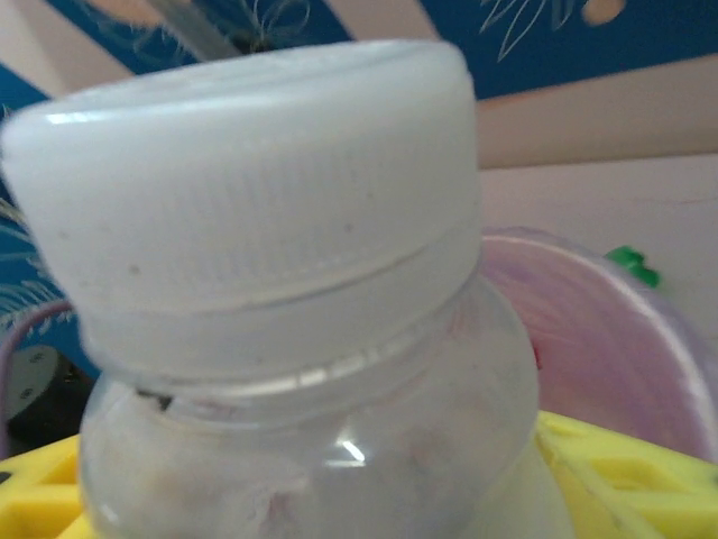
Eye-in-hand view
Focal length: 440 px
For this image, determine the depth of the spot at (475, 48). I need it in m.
Estimated at 0.560m.
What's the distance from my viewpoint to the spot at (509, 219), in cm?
Approximately 65.9cm.
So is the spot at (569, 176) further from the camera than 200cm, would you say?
no
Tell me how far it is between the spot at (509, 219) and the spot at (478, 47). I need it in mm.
243mm
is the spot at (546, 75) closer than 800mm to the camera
yes
